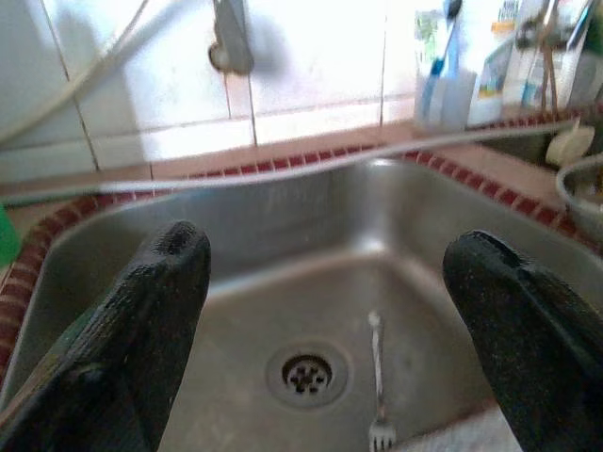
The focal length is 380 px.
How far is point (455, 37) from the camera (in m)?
0.408
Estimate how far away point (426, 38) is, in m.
0.418
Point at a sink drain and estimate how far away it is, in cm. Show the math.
Pixel: (306, 372)
Edge pixels: (268, 375), (347, 375)
Size in pixels = 347 - 268 = 79 px
Actual size ≈ 7.6 cm
Distance = focal length × actual size / size in pixels = 380 × 7.6 / 79 = 36.6 cm
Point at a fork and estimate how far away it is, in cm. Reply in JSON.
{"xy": [382, 432], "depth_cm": 32.0}
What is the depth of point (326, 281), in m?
0.477
